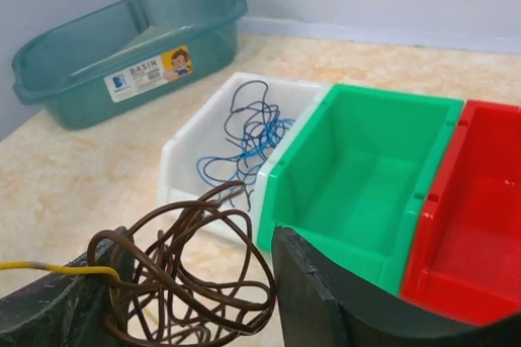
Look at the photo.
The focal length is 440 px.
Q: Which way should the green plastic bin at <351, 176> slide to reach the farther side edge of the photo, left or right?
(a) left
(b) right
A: a
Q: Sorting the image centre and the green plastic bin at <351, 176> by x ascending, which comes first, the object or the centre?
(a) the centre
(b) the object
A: a
